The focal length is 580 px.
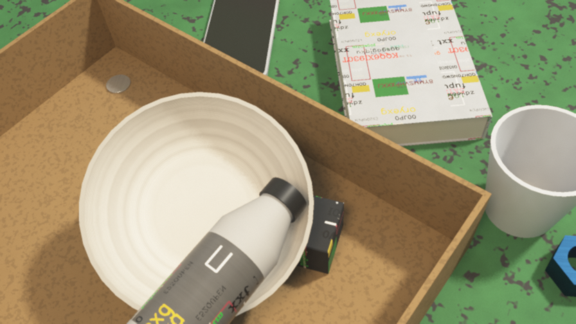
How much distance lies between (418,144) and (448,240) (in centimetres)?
9.6

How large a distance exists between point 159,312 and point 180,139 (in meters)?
0.140

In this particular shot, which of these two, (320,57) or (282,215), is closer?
(282,215)

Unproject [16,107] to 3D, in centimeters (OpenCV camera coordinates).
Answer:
(-24.9, -5.0, 53.0)

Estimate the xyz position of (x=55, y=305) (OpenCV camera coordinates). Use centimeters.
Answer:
(-17.3, 10.7, 43.1)

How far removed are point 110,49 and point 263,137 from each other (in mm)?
262

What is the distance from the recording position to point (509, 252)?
437 mm

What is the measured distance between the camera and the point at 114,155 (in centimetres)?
40.0

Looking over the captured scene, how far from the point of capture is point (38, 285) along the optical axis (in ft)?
1.446

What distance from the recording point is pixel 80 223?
0.379 m

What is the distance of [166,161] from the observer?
1.386 feet

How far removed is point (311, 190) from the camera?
38.8 centimetres

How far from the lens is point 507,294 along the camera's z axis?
0.419 meters

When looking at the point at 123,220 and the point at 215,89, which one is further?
the point at 215,89

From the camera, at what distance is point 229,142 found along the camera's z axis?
422mm

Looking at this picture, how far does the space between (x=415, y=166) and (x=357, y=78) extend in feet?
0.432

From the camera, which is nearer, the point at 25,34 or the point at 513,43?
the point at 25,34
